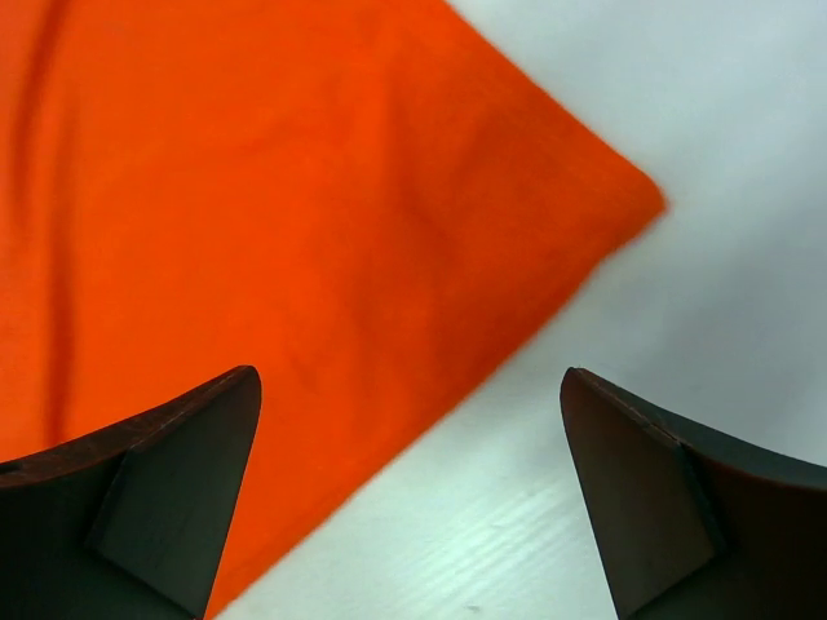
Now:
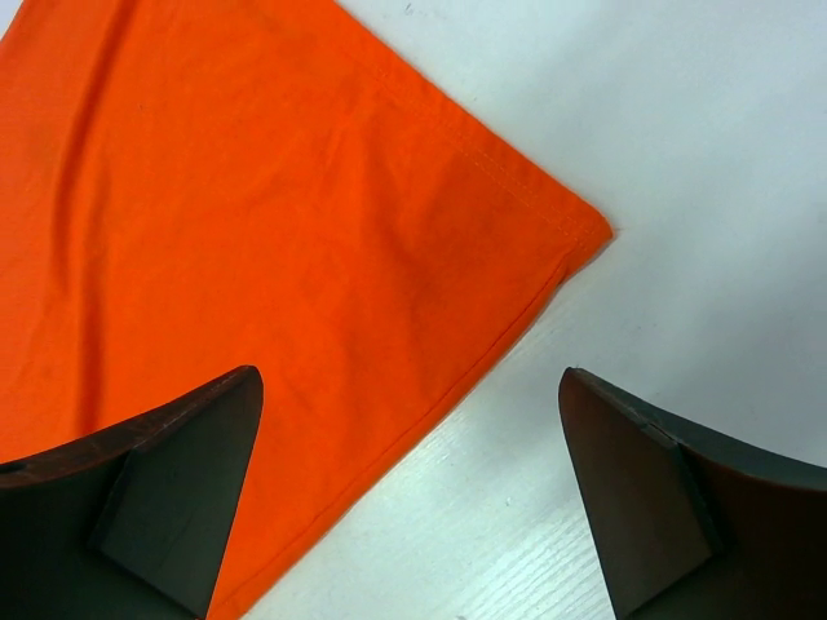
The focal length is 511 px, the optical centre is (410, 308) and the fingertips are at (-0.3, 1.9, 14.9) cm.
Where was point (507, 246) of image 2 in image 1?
[544, 214]
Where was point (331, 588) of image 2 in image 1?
[334, 575]
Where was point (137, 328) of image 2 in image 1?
[113, 288]
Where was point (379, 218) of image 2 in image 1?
[399, 176]
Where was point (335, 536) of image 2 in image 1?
[339, 521]
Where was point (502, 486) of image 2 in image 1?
[525, 475]
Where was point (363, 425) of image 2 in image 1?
[374, 405]
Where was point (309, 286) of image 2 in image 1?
[315, 248]
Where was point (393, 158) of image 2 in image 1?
[417, 107]
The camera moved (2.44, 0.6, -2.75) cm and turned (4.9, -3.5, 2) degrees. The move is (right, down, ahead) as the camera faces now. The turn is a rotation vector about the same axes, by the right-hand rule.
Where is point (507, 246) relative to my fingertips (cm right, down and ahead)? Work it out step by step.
Match in image 1: (544, 214)
Lens distortion: small
Without the rotation = (544, 214) rotated by (-4.9, 3.5, -2) degrees = (573, 252)
Disparity in x = 573 - 507 = 66 px
Pixels from centre = 573 - 410 = 163 px
Depth = (focal length × move right - pixels from centre × move ahead) / disparity = (511 × 2.44 - 163 × (-2.75)) / 66 = (1246.84 - (-448.25)) / 66 = 1695.09 / 66 = 25.7 cm
Right of the camera = (x - centre x) × depth / focal length = (507 - 410) × 25.7 / 511 = 4.9 cm
Down from the camera = (y - centre y) × depth / focal length = (246 - 308) × 25.7 / 511 = -3.1 cm
Offset = (right, down, depth) - fingertips = (4.9, -3.1, 25.7) - (-0.3, 1.9, 14.9) = (5.2, -5.0, 10.8) cm
Would the fingertips close on that exact spot? no
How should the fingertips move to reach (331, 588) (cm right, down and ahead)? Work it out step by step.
Match in image 1: (334, 575)
Lens distortion: small
Without the rotation = (334, 575) rotated by (-4.9, 3.5, -2) degrees = (373, 633)
Disparity in y = 633 - 588 = 45 px
Pixels from centre = 633 - 308 = 325 px
Depth = (focal length × move down - pixels from centre × move ahead) / disparity = (511 × 0.6 - 325 × (-2.75)) / 45 = (306.6 - (-893.75)) / 45 = 1200.35 / 45 = 26.7 cm
Right of the camera ≈ -4.2 cm
Down from the camera ≈ 14.8 cm
Offset = (right, down, depth) - fingertips = (-4.2, 14.8, 26.7) - (-0.3, 1.9, 14.9) = (-3.9, 12.9, 11.8) cm
Would the fingertips close on that exact spot? no
